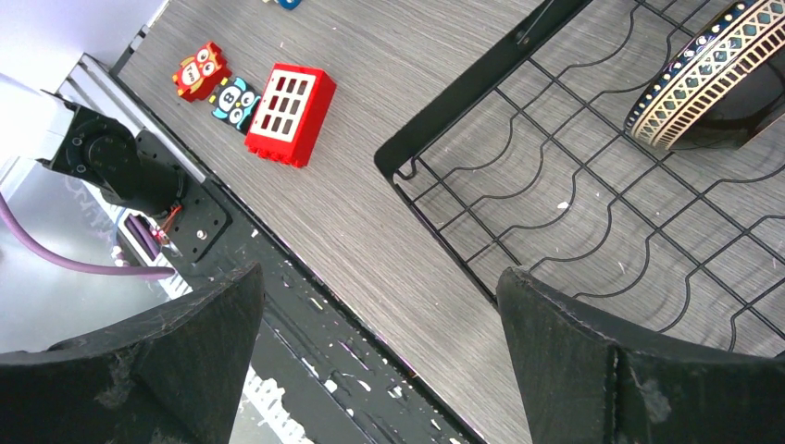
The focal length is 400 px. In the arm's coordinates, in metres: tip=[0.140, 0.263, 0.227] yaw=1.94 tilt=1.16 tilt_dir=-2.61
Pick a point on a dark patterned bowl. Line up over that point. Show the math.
Dark patterned bowl: at (704, 83)
Going straight down, the gripper lands at: (469, 306)
Offset right in the image ≈ 0.155 m
Offset up in the image ≈ 0.114 m
Image right, in the arm's axes = (cos(yaw), sin(yaw)) = (cos(1.94), sin(1.94)) = (-0.361, 0.933)
Image up, in the arm's axes = (-sin(yaw), cos(yaw)) = (-0.933, -0.361)
Move = offset right × image right + offset up × image up = 0.155 × (-0.361, 0.933) + 0.114 × (-0.933, -0.361) = (-0.162, 0.103) m
New position = tip + move = (0.140, 0.263) + (-0.162, 0.103) = (-0.022, 0.366) m
Distance to move = √((-0.162)² + 0.103²) = 0.192 m
Lined up before moving (within 0.02 m)? 0.192 ≥ 0.02, so no
